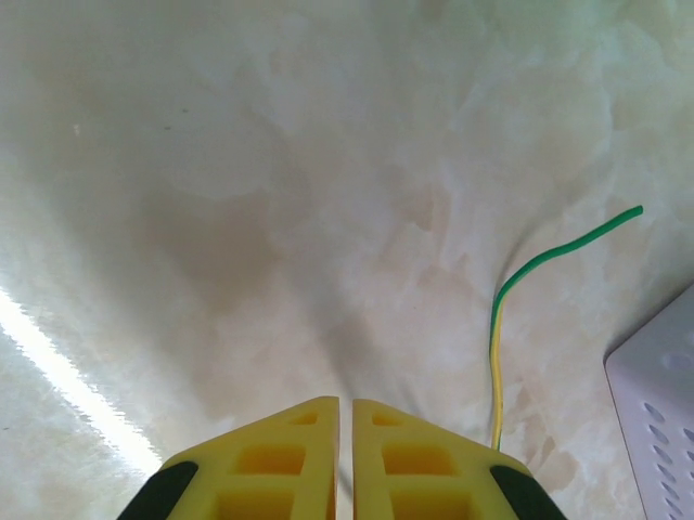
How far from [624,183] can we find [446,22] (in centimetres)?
9.4

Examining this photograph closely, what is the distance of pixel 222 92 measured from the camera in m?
0.097

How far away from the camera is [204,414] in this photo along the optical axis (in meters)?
0.120

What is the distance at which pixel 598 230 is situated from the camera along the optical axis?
0.157m

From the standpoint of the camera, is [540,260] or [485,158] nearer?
[485,158]

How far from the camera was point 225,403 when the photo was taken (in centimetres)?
12.1

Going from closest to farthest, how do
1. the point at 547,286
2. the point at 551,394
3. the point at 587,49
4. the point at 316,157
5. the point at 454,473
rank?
the point at 454,473, the point at 316,157, the point at 587,49, the point at 547,286, the point at 551,394

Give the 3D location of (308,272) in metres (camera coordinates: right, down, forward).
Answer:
(-0.009, 0.002, 0.119)

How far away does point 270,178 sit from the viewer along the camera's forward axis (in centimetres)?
10.7

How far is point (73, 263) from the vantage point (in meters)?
0.096

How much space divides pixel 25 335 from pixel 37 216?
0.093 feet

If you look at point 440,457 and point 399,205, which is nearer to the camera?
point 440,457

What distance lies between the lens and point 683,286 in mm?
189

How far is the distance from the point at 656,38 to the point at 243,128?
0.140 metres

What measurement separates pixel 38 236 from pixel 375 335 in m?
0.092

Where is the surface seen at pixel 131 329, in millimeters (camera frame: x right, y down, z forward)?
(-52, 17, 106)

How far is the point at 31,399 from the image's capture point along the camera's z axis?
102 millimetres

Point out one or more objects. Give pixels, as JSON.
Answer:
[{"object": "green-yellow strand", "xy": [499, 325]}]
